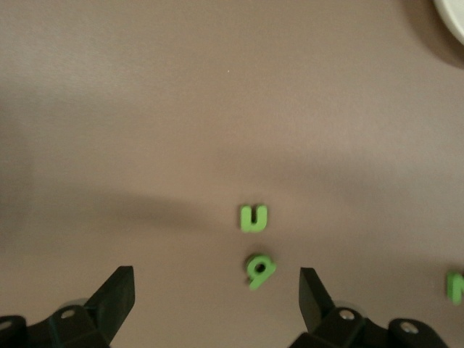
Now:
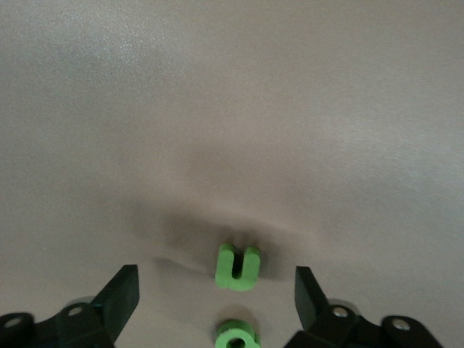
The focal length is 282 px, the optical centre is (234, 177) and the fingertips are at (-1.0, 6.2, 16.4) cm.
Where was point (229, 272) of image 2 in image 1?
[249, 220]
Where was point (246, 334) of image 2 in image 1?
[265, 259]
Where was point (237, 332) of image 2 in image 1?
[259, 259]
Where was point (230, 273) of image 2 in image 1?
[250, 220]
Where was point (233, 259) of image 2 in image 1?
[250, 212]
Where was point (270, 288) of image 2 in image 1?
[275, 229]
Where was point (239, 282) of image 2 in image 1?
[256, 226]
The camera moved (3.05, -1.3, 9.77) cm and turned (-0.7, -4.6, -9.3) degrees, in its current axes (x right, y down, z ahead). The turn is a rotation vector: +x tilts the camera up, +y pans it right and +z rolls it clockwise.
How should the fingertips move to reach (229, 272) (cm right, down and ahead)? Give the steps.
Same point in image 1: (249, 220)
Lens distortion: small
Corrected for the turn = (249, 220) rotated by (0.7, 4.6, 9.3) degrees = (265, 220)
Shift in y = 220 − 272 = -52 px
Pixels from centre = 220 − 177 = 43 px
Depth = (focal length × move down − pixels from centre × move ahead) ÷ shift = (282 × (-1.3) − 43 × 9.77) ÷ (-52) = (-366.6 − 420.11) ÷ (-52) = -786.71 ÷ (-52) = 15.1 cm
Right of the camera = (x − centre x) × depth ÷ focal length = (229 − 234) × 15.1 ÷ 282 = -0.3 cm
Down from the camera = (y − centre y) × depth ÷ focal length = (272 − 177) × 15.1 ÷ 282 = 5.1 cm
From the fingertips = (right, down, depth) − fingertips = (-0.3, 5.1, 15.1) − (-1.0, 6.2, 16.4) = (0.7, -1.1, -1.3) cm
Between the fingers? maybe
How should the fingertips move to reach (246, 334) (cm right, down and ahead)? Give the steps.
Same point in image 1: (265, 259)
Lens distortion: small
Corrected for the turn = (265, 259) rotated by (0.7, 4.6, 9.3) degrees = (274, 262)
Shift in y = 262 − 334 = -72 px
Pixels from centre = 262 − 177 = 85 px
Depth = (focal length × move down − pixels from centre × move ahead) ÷ shift = (282 × (-1.3) − 85 × 9.77) ÷ (-72) = (-366.6 − 830.45) ÷ (-72) = -1197.05 ÷ (-72) = 16.6 cm
Right of the camera = (x − centre x) × depth ÷ focal length = (246 − 234) × 16.6 ÷ 282 = 0.7 cm
Down from the camera = (y − centre y) × depth ÷ focal length = (334 − 177) × 16.6 ÷ 282 = 9.2 cm
From the fingertips = (right, down, depth) − fingertips = (0.7, 9.2, 16.6) − (-1.0, 6.2, 16.4) = (1.7, 3.0, 0.2) cm
Between the fingers? no
